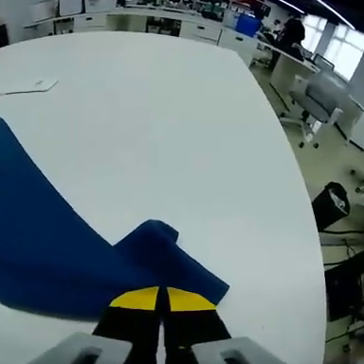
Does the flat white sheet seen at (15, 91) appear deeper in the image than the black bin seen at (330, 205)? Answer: Nope
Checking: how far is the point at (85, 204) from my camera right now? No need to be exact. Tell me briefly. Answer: About 18 cm.
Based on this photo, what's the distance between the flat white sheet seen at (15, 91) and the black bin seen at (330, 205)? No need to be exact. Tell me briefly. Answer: Looks like 155 cm.
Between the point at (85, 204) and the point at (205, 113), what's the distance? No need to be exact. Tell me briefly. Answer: Roughly 24 cm.
